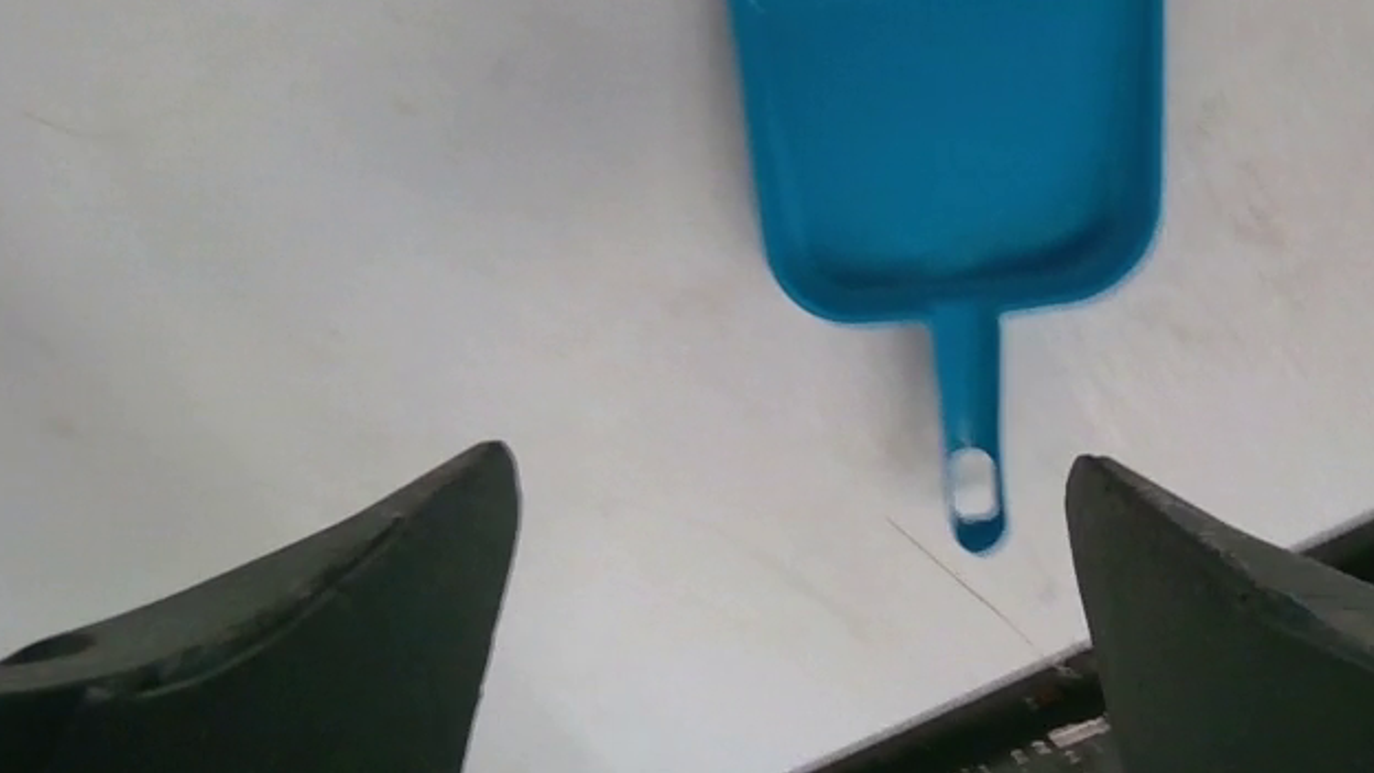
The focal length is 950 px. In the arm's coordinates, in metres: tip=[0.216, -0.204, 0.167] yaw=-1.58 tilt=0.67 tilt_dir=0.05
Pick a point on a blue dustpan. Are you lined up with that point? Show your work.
Blue dustpan: pixel (950, 53)
Going straight down, the gripper lands at: (819, 319)
Error right in the picture ~ 0.039 m
Error up in the picture ~ 0.080 m
Picture right, in the arm's axes = (cos(yaw), sin(yaw)) = (cos(-1.58), sin(-1.58)) = (-0.009, -1.000)
Picture up, in the arm's axes = (-sin(yaw), cos(yaw)) = (1.000, -0.009)
Move = error right * picture right + error up * picture up = 0.039 * (-0.009, -1.000) + 0.080 * (1.000, -0.009) = (0.080, -0.040) m
Goal = tip + move = (0.216, -0.204) + (0.080, -0.040) = (0.296, -0.244) m
Distance to move = sqrt(0.080**2 + (-0.040)**2) = 0.089 m
Lined up (within 0.02 m)? 0.089 >= 0.02, so no
